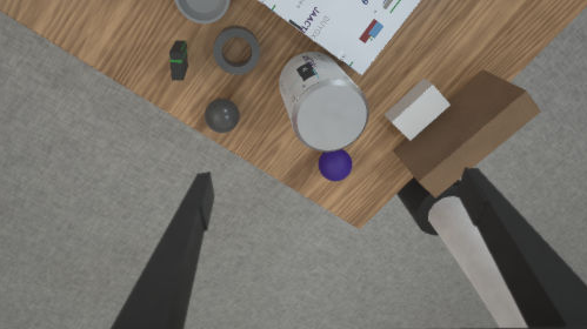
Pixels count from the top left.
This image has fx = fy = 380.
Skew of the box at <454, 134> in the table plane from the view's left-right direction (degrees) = 45
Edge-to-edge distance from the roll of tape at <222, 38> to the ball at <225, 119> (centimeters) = 3.0
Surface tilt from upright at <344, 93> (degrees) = 89
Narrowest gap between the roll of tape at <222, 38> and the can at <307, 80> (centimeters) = 3.2
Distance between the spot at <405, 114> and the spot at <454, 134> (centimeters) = 6.0
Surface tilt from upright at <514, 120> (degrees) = 90
